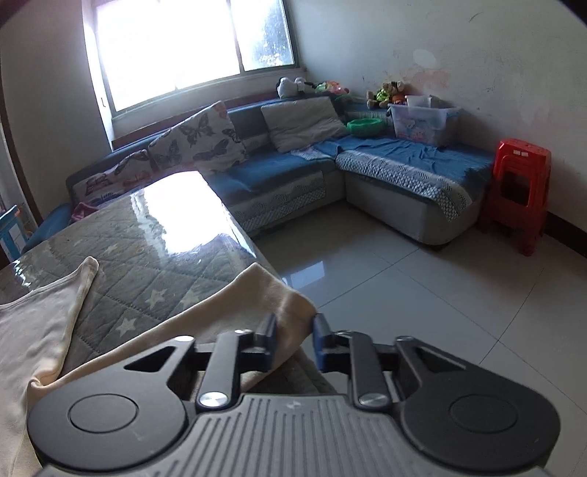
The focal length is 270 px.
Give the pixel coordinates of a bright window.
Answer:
(183, 47)

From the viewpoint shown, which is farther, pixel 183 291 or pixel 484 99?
pixel 484 99

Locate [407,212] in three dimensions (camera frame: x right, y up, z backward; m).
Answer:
(0.545, 0.201, -1.224)

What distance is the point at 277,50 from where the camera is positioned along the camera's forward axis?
2372 mm

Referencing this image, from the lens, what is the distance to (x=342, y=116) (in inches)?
79.88

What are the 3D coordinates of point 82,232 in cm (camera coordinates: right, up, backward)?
(-41.6, 4.3, -41.8)

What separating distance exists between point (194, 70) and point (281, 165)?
5.585 feet

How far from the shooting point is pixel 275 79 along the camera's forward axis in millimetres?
2442

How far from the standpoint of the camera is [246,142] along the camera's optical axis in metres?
1.87

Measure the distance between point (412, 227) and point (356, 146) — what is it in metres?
0.65

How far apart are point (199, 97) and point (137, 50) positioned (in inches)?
34.73

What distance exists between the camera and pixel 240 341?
0.10m

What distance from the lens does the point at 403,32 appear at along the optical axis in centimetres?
131.7

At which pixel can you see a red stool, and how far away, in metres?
[517,183], 1.008 metres

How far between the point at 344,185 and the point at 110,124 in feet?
6.56

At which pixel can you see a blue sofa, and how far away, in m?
(403, 161), 1.260 m

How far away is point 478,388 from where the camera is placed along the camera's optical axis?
51 millimetres

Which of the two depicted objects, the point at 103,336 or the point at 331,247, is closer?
the point at 103,336

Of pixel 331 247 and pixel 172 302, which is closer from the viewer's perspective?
pixel 172 302

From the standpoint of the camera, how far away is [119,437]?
37mm
